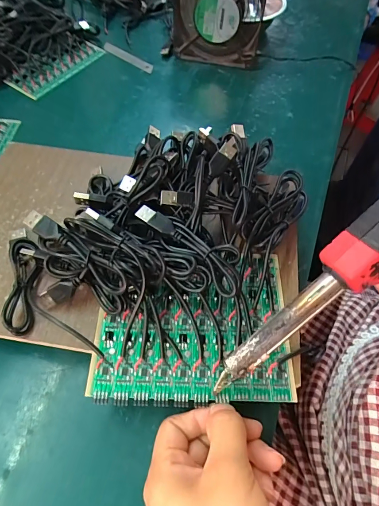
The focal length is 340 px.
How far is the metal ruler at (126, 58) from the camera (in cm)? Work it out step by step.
Edges: (104, 45), (152, 70)
Physical span ≈ 8.1 cm
Apparent span = √((152 − 104)² + (70 − 45)²) = 54 px
Distance = focal length × physical span / apparent span = 340 × 8.1 / 54 = 51.0 cm
